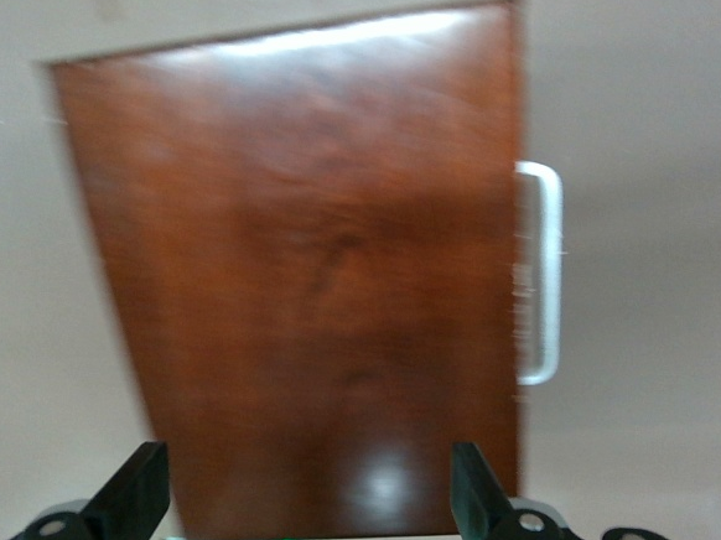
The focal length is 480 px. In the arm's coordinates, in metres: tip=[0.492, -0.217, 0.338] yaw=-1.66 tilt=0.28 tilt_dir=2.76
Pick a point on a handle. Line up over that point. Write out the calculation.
Handle: pixel (537, 278)
Spot straight below the gripper: (341, 296)
Error right in the image ≈ 0.187 m
Error up in the image ≈ -0.067 m, after correcting for the viewing angle (in raw pixels, the point is above the landing spot)
Image right, in the arm's axes = (cos(yaw), sin(yaw)) = (cos(-1.66), sin(-1.66)) = (-0.089, -0.996)
Image up, in the arm's axes = (-sin(yaw), cos(yaw)) = (0.996, -0.089)
Move = error right × image right + error up × image up = 0.187 × (-0.089, -0.996) + (-0.067) × (0.996, -0.089) = (-0.083, -0.180) m
Goal = tip + move = (0.492, -0.217) + (-0.083, -0.180) = (0.409, -0.397) m
Distance to move = √((-0.083)² + (-0.180)²) = 0.198 m
Lined up already (within 0.02 m)? 0.198 ≥ 0.02, so no
